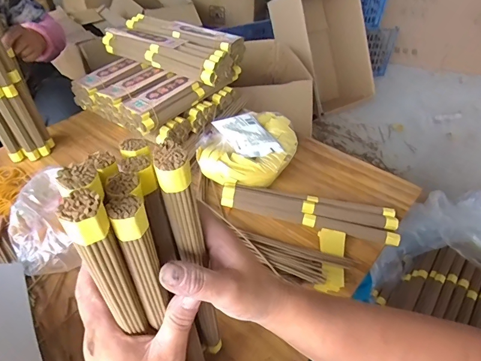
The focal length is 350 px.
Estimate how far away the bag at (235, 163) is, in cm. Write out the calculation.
Opposite edges: (197, 149), (297, 149)
Physical size: about 21.1 cm
Size in pixels = 297 - 197 = 100 px
Depth = focal length * physical size / size in pixels = 350 * 21.1 / 100 = 73.9 cm
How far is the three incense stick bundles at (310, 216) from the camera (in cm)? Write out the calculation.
Opposite edges: (223, 187), (397, 229)
Physical size: about 32.0 cm
Size in pixels = sqrt((397 - 223)^2 + (229 - 187)^2) = 179 px
Depth = focal length * physical size / size in pixels = 350 * 32.0 / 179 = 62.6 cm
